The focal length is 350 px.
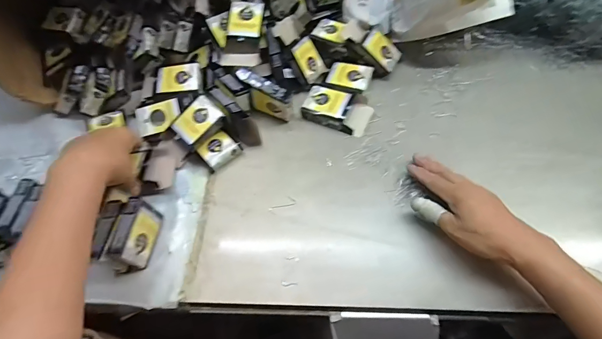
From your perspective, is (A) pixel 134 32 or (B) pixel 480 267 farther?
(A) pixel 134 32

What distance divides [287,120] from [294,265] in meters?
0.223

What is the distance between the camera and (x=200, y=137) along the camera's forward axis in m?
0.487

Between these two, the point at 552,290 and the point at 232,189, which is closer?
the point at 552,290

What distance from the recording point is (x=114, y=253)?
39.4 cm

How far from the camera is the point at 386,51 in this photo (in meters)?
0.558

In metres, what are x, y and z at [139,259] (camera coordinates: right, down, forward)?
(-0.192, 0.107, 0.412)

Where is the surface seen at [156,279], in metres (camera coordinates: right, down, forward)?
(-0.176, 0.134, 0.422)

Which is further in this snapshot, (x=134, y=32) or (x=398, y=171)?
(x=134, y=32)

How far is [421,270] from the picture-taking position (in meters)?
0.416

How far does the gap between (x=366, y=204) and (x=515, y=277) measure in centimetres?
18.0

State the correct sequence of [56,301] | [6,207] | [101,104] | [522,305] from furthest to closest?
[101,104]
[6,207]
[522,305]
[56,301]

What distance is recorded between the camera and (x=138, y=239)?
0.411m

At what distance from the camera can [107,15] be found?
597 mm

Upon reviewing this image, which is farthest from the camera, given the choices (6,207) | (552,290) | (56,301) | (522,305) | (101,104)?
(101,104)

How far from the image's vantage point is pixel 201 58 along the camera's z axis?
0.565 metres

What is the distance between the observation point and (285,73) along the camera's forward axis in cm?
53.5

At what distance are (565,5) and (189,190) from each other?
0.617 m

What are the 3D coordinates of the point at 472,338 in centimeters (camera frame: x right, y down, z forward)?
(44.7, 44.0, 90.7)

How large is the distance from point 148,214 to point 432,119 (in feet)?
1.370

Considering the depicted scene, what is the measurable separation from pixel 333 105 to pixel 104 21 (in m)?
0.426

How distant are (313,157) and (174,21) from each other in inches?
12.39

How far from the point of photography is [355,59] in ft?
1.834
